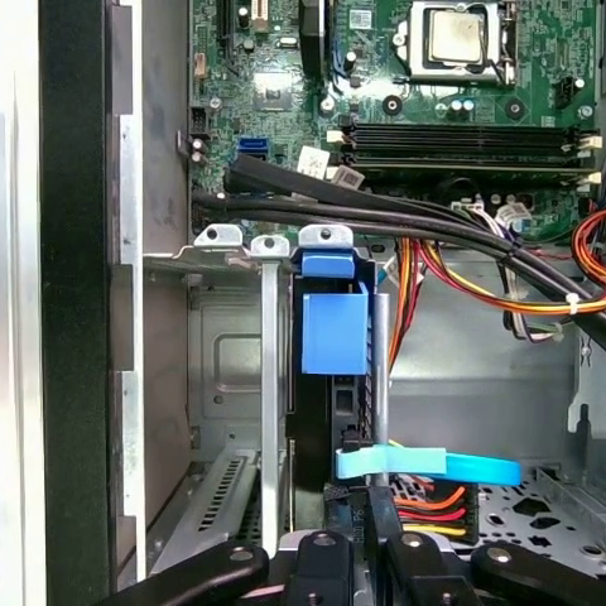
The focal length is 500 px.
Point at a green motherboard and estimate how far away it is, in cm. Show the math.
Pixel: (250, 87)
Opposite edges: (190, 95), (595, 95)
Apparent size = 595 − 190 = 405 px
True size ≈ 24.6 cm
Depth = focal length × true size ÷ apparent size = 500 × 24.6 ÷ 405 = 30.4 cm
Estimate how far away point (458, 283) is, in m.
0.236
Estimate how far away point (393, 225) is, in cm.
23.3
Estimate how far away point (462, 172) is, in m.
0.269
